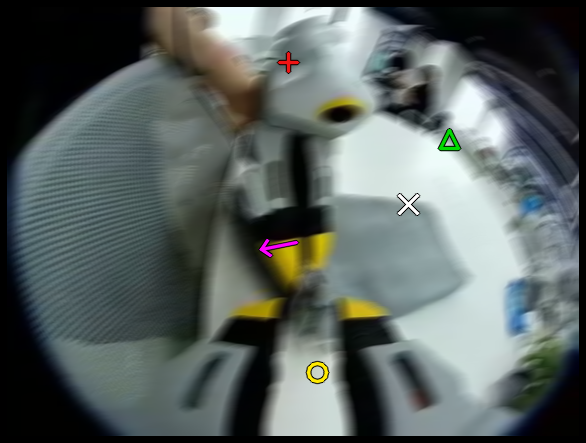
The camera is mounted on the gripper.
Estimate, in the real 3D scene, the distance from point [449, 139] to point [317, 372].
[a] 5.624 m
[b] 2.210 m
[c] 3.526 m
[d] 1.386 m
c
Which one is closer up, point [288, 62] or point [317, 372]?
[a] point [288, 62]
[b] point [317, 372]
a
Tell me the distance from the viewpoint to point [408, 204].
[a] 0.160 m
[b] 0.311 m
b
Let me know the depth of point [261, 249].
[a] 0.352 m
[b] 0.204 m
b
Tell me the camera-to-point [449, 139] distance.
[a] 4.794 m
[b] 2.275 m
b
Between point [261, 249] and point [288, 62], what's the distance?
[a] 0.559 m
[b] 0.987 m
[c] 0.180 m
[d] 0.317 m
c
